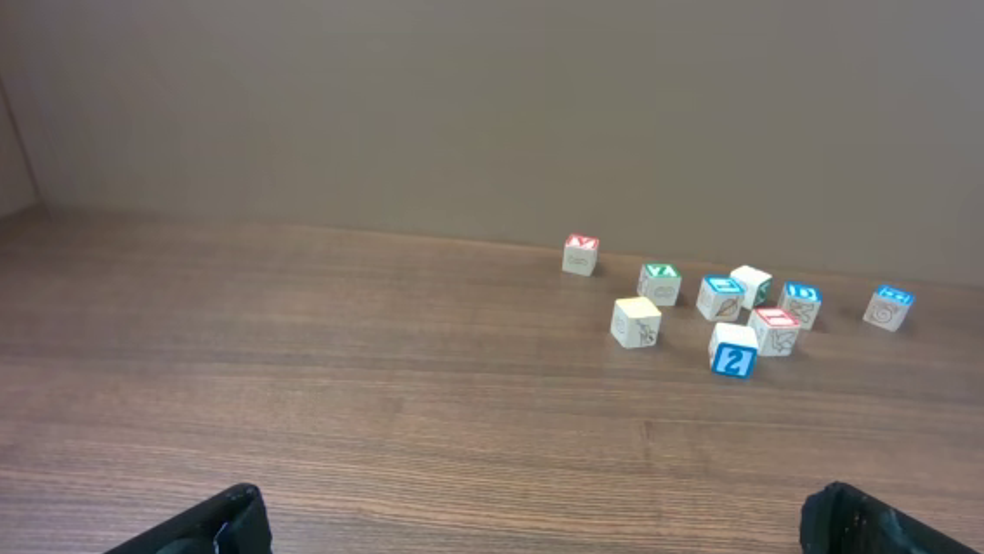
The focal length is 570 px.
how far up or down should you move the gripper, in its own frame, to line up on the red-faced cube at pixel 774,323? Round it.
Down by 5 in.

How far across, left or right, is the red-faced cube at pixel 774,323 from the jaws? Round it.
Right by 7 in.

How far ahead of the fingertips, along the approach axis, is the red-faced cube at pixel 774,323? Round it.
13 in.

